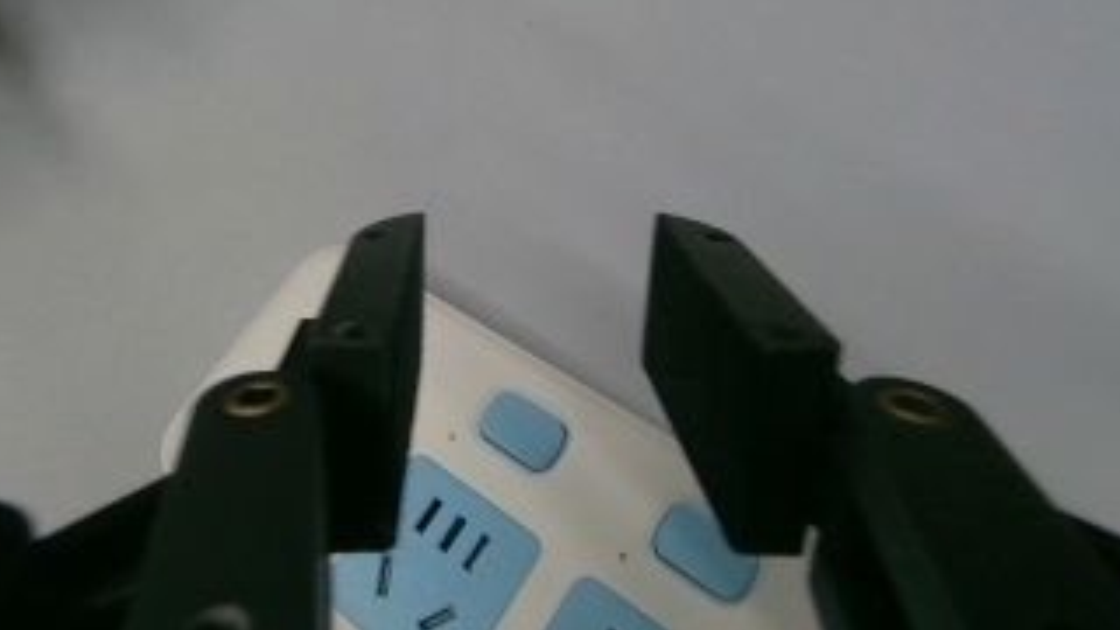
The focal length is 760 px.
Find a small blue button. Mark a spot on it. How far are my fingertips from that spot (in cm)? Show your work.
Where the fingertips would meet: at (520, 261), depth ~ 11.2 cm
Small blue button: at (519, 428), depth ~ 16.1 cm
Ahead = object depth - fingertip depth = 16.1 - 11.2 = 4.9 cm
Right of the fingertips ~ 0.4 cm
Down from the fingertips ~ 3.8 cm
Distance = sqrt(ahead**2 + right**2 + down**2) = sqrt(4.9**2 + 0.4**2 + 3.8**2) = 6.2 cm
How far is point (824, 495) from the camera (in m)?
0.07
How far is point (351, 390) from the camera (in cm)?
7.3
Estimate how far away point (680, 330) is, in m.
0.09
